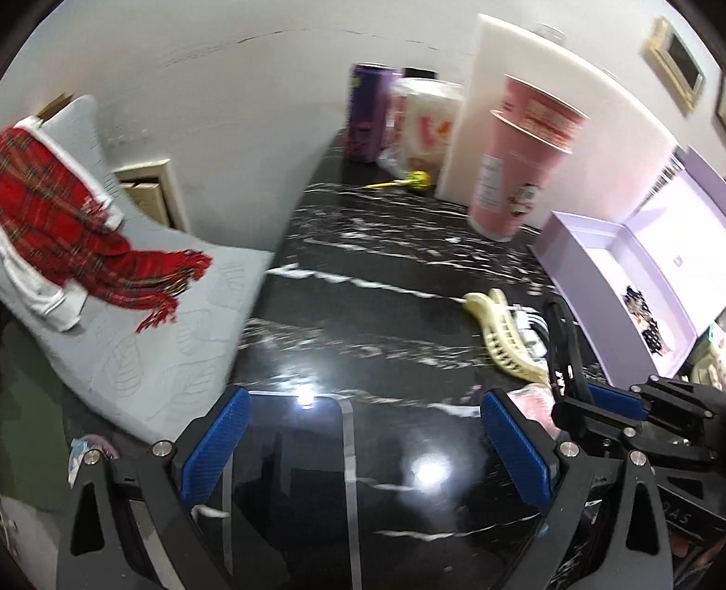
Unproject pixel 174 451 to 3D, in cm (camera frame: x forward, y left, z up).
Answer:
(6.1, 5.5, -4.5)

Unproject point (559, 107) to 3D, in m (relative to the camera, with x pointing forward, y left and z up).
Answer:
(0.160, -0.166, 0.162)

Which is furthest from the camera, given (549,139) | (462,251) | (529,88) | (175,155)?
(175,155)

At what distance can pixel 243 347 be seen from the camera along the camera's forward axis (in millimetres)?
185

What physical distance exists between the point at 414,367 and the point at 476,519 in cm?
11.4

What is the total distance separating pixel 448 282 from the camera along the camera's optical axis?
246 millimetres

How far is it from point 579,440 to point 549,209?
0.32 meters

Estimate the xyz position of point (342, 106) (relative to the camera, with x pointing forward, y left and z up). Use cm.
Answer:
(45.7, 3.9, 35.8)

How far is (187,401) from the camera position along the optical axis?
0.40 meters

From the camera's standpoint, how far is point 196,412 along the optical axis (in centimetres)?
39.3

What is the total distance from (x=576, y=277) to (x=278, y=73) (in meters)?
0.58

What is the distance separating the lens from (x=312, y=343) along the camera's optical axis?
193 mm

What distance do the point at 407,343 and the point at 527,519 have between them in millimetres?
160

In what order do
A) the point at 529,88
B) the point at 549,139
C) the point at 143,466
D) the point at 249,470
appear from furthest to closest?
1. the point at 549,139
2. the point at 529,88
3. the point at 249,470
4. the point at 143,466

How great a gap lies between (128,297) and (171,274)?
0.388ft

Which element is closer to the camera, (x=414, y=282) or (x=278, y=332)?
(x=278, y=332)

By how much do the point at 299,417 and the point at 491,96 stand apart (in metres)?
0.34

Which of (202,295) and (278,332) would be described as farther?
(202,295)

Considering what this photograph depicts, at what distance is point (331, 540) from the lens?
0.359 feet

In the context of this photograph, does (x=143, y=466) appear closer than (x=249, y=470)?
Yes

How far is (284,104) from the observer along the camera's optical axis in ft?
1.50

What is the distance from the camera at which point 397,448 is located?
154mm

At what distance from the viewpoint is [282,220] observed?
68.1 cm
